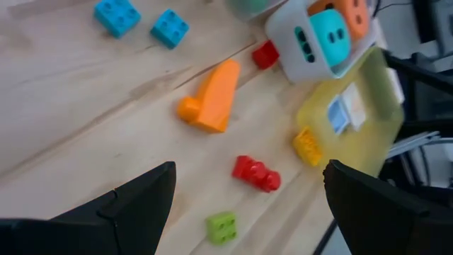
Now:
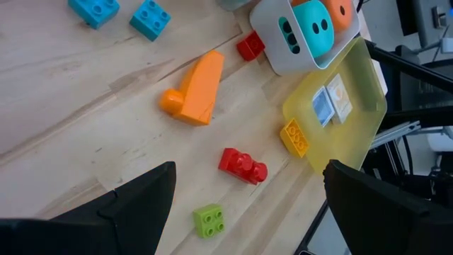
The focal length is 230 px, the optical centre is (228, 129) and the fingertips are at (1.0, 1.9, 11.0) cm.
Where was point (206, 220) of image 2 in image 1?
[219, 228]
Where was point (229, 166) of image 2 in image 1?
[243, 173]
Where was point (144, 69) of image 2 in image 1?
[163, 76]
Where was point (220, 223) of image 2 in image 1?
[233, 231]
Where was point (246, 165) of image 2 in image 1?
[260, 173]
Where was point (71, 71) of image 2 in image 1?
[95, 79]
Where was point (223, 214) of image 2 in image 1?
[236, 222]
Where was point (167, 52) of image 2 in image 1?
[185, 61]
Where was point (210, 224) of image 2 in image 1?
[223, 231]
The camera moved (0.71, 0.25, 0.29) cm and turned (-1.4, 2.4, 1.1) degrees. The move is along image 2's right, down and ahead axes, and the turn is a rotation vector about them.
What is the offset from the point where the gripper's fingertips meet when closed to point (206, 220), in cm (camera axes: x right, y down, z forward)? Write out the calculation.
Same point in image 1: (219, 228)
Lens distortion: small
With the camera's turn undone = (219, 228) rotated by (1.4, -2.4, -1.1) degrees = (211, 222)
Shift in x = 211 − 206 = 5 px, too small to triangulate
Estimated depth ≈ 27.6 cm
Right of the camera = (x − centre x) × depth ÷ focal length = (206 − 228) × 27.6 ÷ 230 = -2.6 cm
Down from the camera = (y − centre y) × depth ÷ focal length = (220 − 129) × 27.6 ÷ 230 = 10.9 cm
Offset = (right, down, depth) − fingertips = (-2.6, 10.9, 27.6) − (1.0, 1.9, 11.0) = (-3.6, 9.0, 16.6) cm
Would closing now pinch that exact spot? no
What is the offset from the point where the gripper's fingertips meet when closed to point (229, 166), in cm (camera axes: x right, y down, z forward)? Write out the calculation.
Same point in image 1: (243, 173)
Lens distortion: small
With the camera's turn undone = (243, 173) rotated by (1.4, -2.4, -1.1) degrees = (234, 167)
Shift in x = 234 − 229 = 5 px, too small to triangulate
Estimated depth ≈ 30.7 cm
Right of the camera = (x − centre x) × depth ÷ focal length = (229 − 228) × 30.7 ÷ 230 = 0.1 cm
Down from the camera = (y − centre y) × depth ÷ focal length = (166 − 129) × 30.7 ÷ 230 = 4.9 cm
Offset = (right, down, depth) − fingertips = (0.1, 4.9, 30.7) − (1.0, 1.9, 11.0) = (-0.9, 3.0, 19.7) cm
Would closing now pinch that exact spot? no
